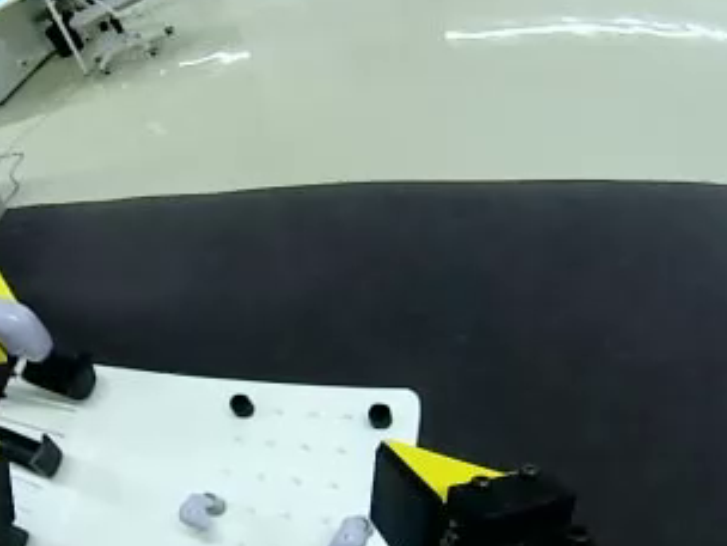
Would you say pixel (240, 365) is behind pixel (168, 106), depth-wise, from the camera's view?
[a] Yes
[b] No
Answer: [b] No
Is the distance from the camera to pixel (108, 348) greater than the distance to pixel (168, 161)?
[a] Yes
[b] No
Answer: [b] No
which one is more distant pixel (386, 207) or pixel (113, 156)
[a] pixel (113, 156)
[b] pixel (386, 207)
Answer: [a] pixel (113, 156)
